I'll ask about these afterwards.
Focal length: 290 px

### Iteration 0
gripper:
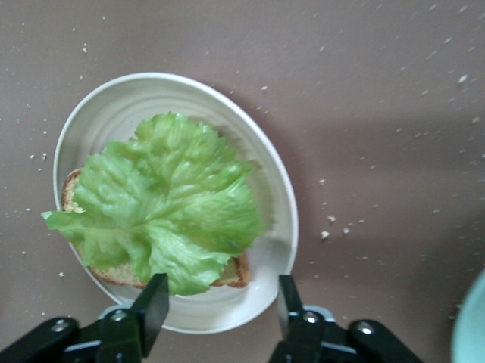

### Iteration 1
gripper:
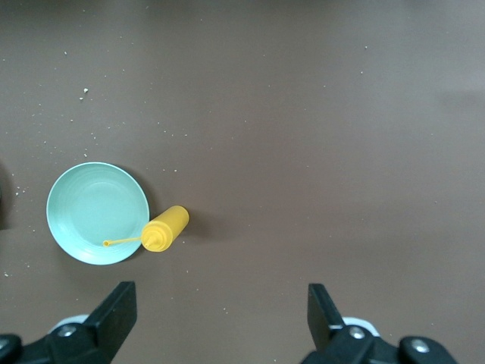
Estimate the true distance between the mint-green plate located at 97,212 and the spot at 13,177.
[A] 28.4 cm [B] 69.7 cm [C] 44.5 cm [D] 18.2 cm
[D] 18.2 cm
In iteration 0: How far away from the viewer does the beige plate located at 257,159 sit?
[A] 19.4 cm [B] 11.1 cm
[A] 19.4 cm
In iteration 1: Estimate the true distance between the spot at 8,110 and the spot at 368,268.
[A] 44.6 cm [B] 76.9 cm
[B] 76.9 cm
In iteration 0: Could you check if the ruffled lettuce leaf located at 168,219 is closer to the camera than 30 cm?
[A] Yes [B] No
[A] Yes
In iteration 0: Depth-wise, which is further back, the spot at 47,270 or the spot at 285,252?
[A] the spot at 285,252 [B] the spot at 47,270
[B] the spot at 47,270
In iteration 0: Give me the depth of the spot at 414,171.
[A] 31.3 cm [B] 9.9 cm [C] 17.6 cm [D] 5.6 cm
[C] 17.6 cm
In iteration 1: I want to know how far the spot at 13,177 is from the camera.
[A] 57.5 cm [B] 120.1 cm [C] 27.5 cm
[A] 57.5 cm
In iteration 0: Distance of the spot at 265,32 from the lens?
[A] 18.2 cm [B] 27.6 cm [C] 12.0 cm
[A] 18.2 cm
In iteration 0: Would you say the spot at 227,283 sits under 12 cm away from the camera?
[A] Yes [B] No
[B] No
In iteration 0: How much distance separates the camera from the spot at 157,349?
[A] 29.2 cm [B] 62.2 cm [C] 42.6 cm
[A] 29.2 cm
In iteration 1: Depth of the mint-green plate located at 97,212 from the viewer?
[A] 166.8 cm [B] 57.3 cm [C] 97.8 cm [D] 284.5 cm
[B] 57.3 cm
